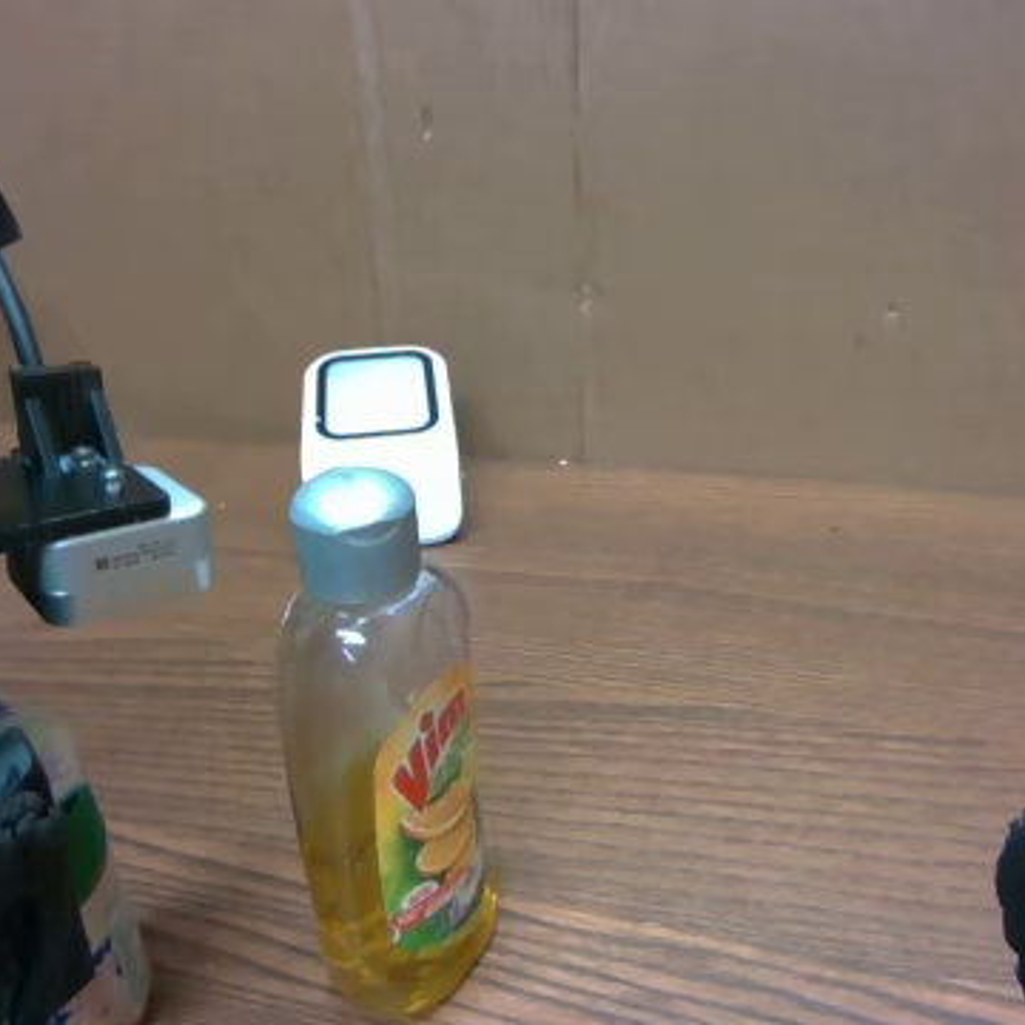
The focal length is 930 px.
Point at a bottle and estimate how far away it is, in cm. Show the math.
Location: (377, 698)
Edges: (285, 751), (472, 732)
Span in the image = √((472 - 285)² + (751 - 732)²) = 188 px
Real span ≈ 5.0 cm
Depth = focal length × real span / span in the image = 930 × 5.0 / 188 = 24.7 cm
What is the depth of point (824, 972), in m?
0.285
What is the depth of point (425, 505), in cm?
53.6
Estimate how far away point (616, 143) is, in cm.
56.3
